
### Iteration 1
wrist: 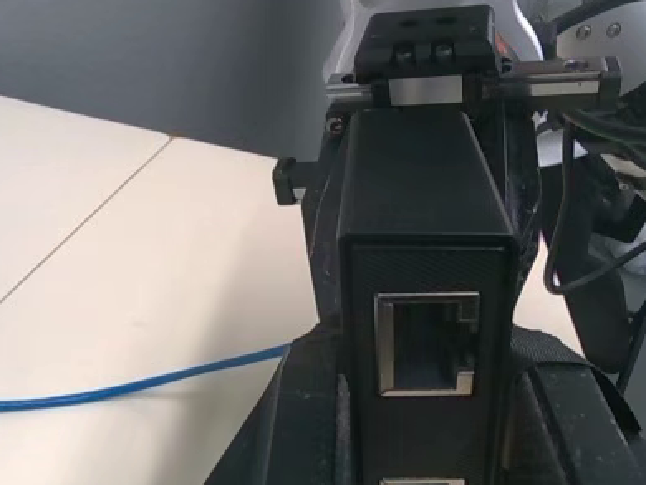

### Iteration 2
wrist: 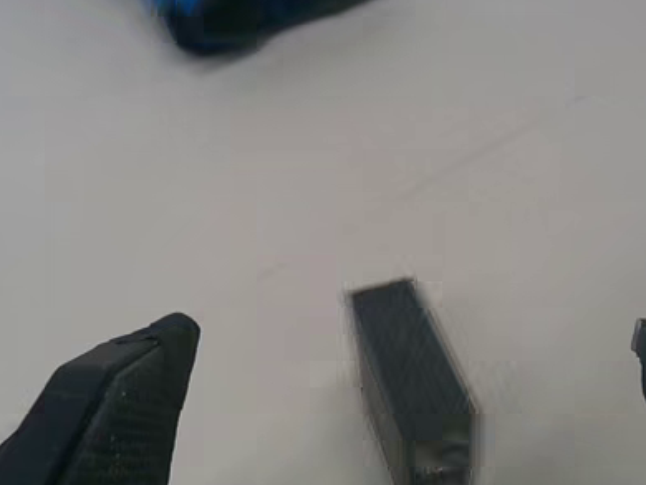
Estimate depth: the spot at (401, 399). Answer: approx. 15.2 centimetres
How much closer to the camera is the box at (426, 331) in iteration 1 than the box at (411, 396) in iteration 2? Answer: 7.5 centimetres
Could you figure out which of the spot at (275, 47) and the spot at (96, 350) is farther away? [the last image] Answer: the spot at (275, 47)
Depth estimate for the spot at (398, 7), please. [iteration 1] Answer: approx. 17.0 centimetres
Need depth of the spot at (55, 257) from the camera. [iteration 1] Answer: approx. 43.6 centimetres
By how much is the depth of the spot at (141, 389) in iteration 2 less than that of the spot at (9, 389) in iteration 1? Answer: 24.7 centimetres
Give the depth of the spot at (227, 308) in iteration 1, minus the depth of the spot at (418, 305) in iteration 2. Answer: 24.5 centimetres
